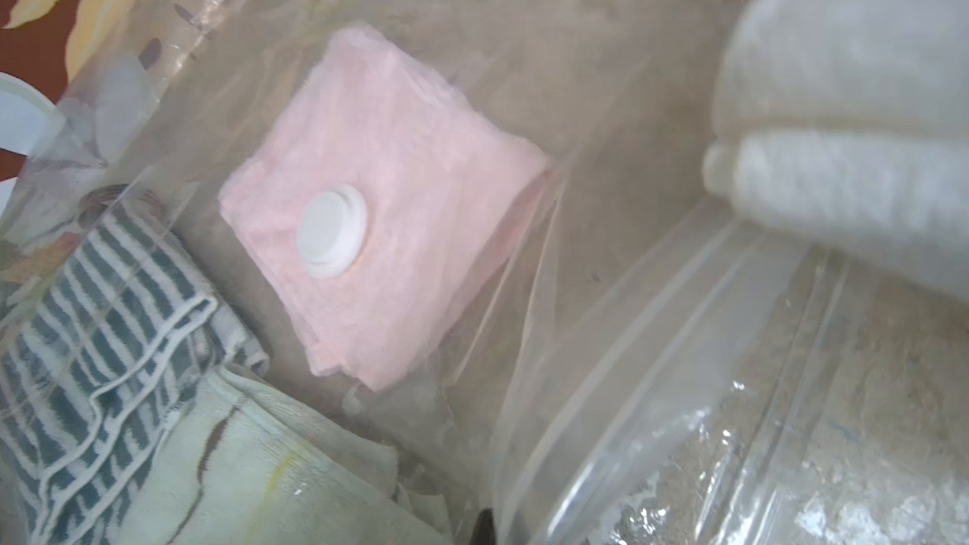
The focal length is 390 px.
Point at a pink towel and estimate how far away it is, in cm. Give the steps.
Position in the image: (376, 127)
Opposite edges: (292, 322), (459, 92)
Span in pixels = √((459 - 292)² + (322 - 92)²) = 284 px
Actual span ≈ 15.4 cm
Depth = focal length · actual span / span in pixels = 390 · 15.4 / 284 = 21.1 cm
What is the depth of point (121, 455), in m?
0.24
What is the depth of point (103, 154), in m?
0.41
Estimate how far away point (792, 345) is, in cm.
17.0
